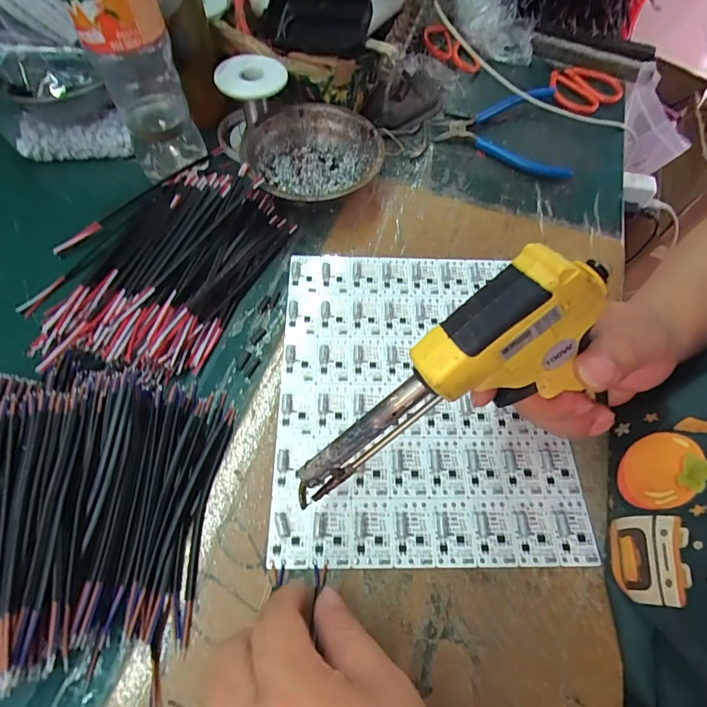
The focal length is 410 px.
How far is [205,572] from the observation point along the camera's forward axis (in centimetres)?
24.2

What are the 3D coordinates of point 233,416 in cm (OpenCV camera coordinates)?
(-8.5, 4.5, 28.8)

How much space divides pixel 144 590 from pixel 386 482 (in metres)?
0.151

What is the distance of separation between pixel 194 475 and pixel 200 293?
13.6 cm

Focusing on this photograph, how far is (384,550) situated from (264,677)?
109 millimetres

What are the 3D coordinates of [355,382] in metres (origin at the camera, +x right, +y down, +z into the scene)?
(0.001, 0.022, 0.301)

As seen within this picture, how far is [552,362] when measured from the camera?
20.8 cm

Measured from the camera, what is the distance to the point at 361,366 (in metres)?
0.306

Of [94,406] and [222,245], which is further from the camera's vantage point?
[222,245]

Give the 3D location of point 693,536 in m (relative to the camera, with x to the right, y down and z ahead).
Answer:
(0.166, 0.089, 0.198)

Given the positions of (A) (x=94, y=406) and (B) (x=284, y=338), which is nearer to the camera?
(A) (x=94, y=406)

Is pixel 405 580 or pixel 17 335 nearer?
pixel 405 580

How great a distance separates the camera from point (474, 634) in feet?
0.759

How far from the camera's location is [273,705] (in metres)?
0.145

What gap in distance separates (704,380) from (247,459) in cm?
30.1

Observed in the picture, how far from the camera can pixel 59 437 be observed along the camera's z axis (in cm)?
24.4

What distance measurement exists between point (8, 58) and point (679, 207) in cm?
113.4

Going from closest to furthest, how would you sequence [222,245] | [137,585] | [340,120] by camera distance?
[137,585]
[222,245]
[340,120]

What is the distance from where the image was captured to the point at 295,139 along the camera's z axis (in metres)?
0.408

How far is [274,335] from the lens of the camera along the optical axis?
0.322m

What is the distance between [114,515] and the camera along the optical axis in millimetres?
241

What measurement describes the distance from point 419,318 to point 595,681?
0.246 metres

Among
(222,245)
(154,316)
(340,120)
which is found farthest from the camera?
(340,120)
